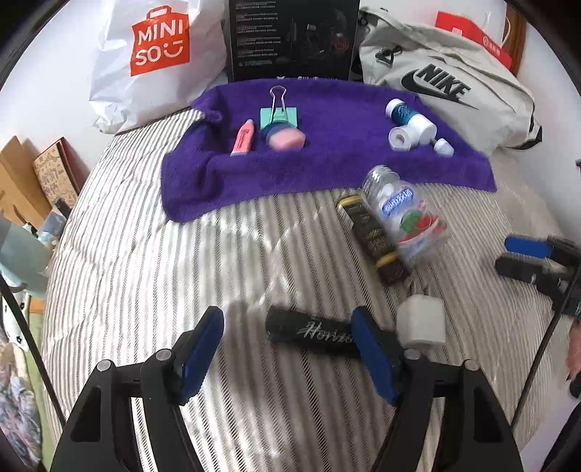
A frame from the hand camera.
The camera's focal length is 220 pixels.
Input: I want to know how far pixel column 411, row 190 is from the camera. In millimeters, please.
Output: 139
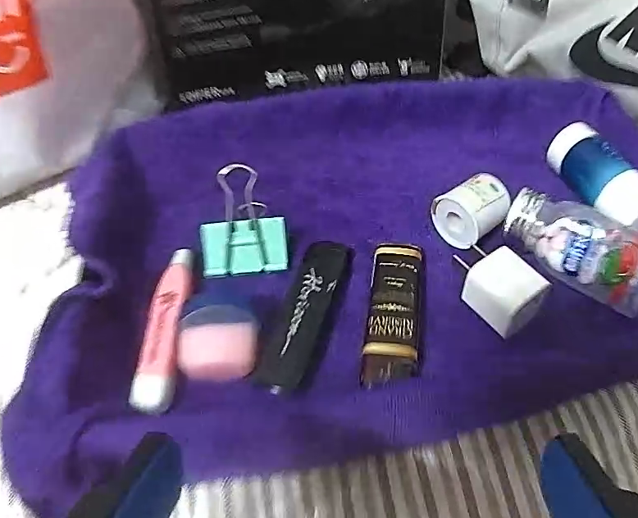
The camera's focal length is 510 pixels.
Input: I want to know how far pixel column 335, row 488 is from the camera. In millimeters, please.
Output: 184
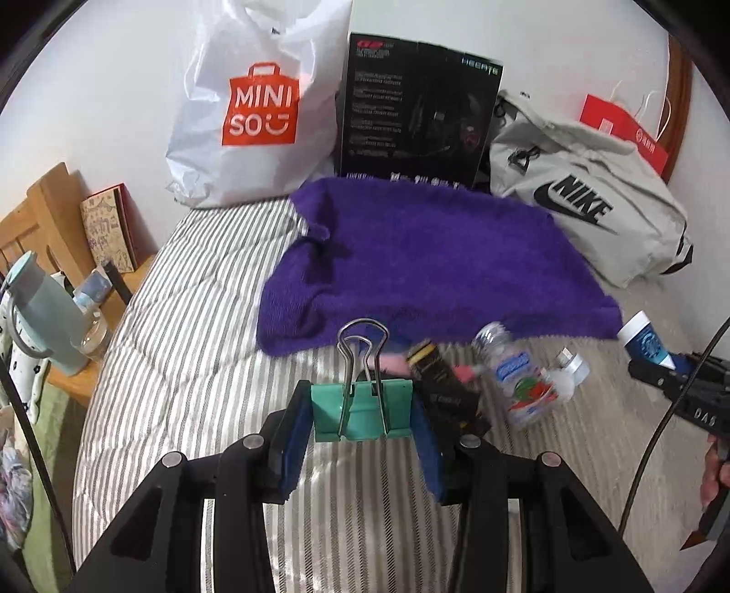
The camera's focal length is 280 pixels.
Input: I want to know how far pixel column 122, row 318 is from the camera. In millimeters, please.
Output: 214
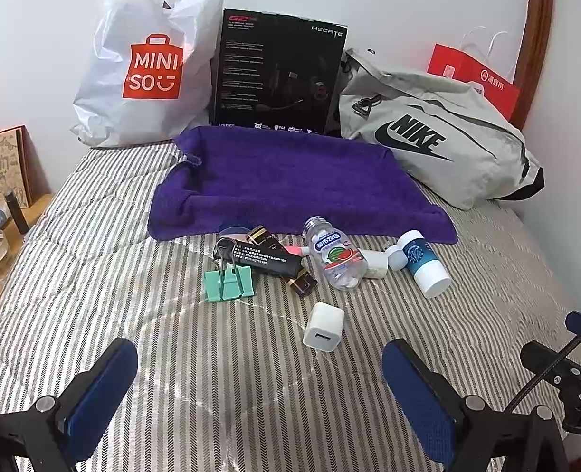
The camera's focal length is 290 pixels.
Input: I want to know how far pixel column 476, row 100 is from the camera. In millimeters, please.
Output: 416
